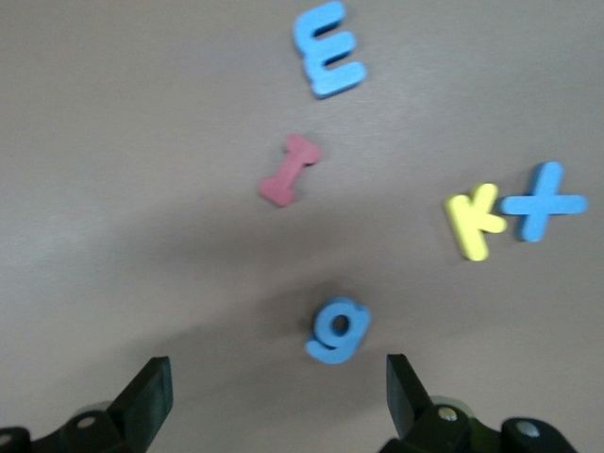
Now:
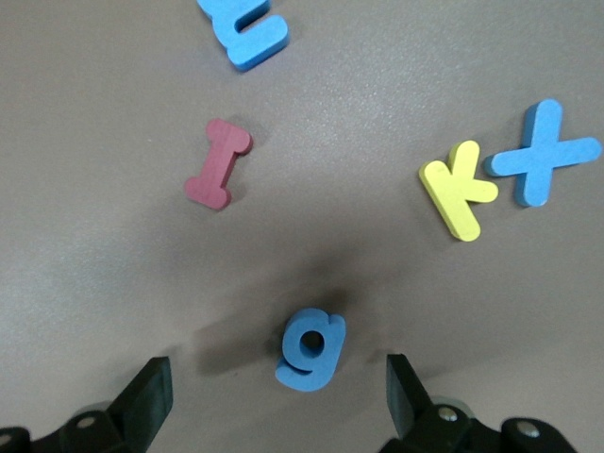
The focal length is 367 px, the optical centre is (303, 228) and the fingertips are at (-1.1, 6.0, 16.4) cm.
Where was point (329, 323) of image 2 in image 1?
[357, 310]
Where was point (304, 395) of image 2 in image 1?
[326, 367]
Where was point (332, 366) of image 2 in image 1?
[354, 345]
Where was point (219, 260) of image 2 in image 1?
[274, 247]
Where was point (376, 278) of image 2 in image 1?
[398, 280]
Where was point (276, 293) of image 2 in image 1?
[316, 281]
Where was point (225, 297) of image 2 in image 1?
[274, 279]
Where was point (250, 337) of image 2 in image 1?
[289, 314]
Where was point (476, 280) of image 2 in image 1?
[475, 293]
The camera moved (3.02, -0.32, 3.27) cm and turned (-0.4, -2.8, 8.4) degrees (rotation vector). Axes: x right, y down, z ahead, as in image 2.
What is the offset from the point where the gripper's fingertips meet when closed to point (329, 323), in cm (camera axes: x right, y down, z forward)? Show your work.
In image 1: (357, 310)
Lens distortion: small
Without the rotation = (357, 310) rotated by (0.4, 2.8, -8.4) degrees = (387, 298)
Parallax in x = 387 − 329 = 58 px
Pixels from centre = 387 − 303 = 84 px
Depth = (focal length × move right − pixels from centre × move ahead) / parallax = (367 × 3.02 − 84 × 3.27) / 58 = (1108.34 − 274.68) / 58 = 833.66 / 58 = 14.4 cm
Right of the camera = (x − centre x) × depth / focal length = (329 − 303) × 14.4 / 367 = 1.0 cm
Down from the camera = (y − centre y) × depth / focal length = (323 − 228) × 14.4 / 367 = 3.7 cm
Offset = (right, down, depth) − fingertips = (1.0, 3.7, 14.4) − (-1.1, 6.0, 16.4) = (2.1, -2.3, -2.0) cm
Would the fingertips close on that exact spot? no
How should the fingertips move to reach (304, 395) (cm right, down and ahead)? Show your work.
In image 1: (326, 367)
Lens distortion: small
Without the rotation = (326, 367) rotated by (0.4, 2.8, -8.4) degrees = (364, 359)
Parallax in x = 364 − 304 = 60 px
Pixels from centre = 364 − 303 = 61 px
Depth = (focal length × move right − pixels from centre × move ahead) / parallax = (367 × 3.02 − 61 × 3.27) / 60 = (1108.34 − 199.47) / 60 = 908.87 / 60 = 15.1 cm
Right of the camera = (x − centre x) × depth / focal length = (304 − 303) × 15.1 / 367 = 0.0 cm
Down from the camera = (y − centre y) × depth / focal length = (395 − 228) × 15.1 / 367 = 6.9 cm
Offset = (right, down, depth) − fingertips = (0.0, 6.9, 15.1) − (-1.1, 6.0, 16.4) = (1.1, 0.9, -1.3) cm
Would the fingertips close on that exact spot? yes
